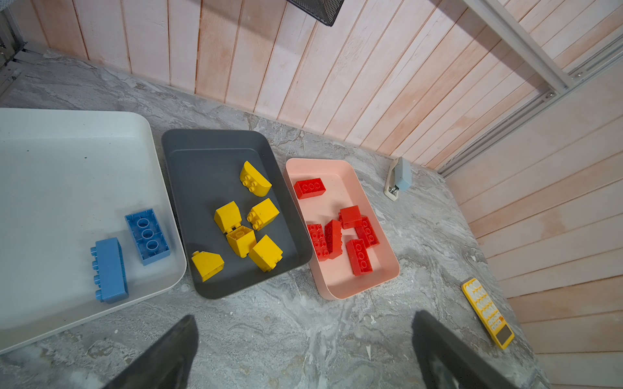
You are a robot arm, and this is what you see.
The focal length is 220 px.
<question>Test item: indicate whether the dark grey tray seen at x=202, y=169 is located left or right of the gripper.</question>
<answer>left</answer>
<question>What about the white tray seen at x=67, y=161, within 0.2 meters of the jaw tips? Answer yes or no.</question>
<answer>no</answer>
<question>Would the dark grey tray seen at x=202, y=169 remain out ahead of the end effector after it moves 0.2 meters forward? Answer yes or no.</question>
<answer>yes</answer>
